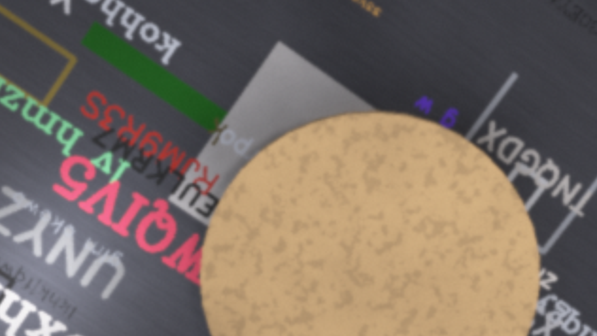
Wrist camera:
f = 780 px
### what is distance between the coaster at (369, 274) and the surface at (89, 110)
a. 0.087 m
b. 0.144 m
c. 0.238 m
d. 0.053 m
a. 0.087 m

### Estimate the distance that separates the surface at (314, 2) and the surface at (274, 166).
a. 0.045 m
b. 0.021 m
c. 0.096 m
a. 0.045 m

### Is the coaster at (369, 274) less than 0.09 m out from the lens?
a. No
b. Yes
a. No

### Estimate the distance that separates the surface at (375, 127) and the surface at (68, 325).
a. 0.047 m
b. 0.102 m
b. 0.102 m

### Find the real distance, not the image one, between the surface at (72, 63) and the surface at (520, 239).
a. 0.067 m
b. 0.128 m
b. 0.128 m

### How far does the surface at (314, 2) lie from the point of view of this shot?
a. 0.411 m
b. 0.202 m
c. 0.099 m
b. 0.202 m

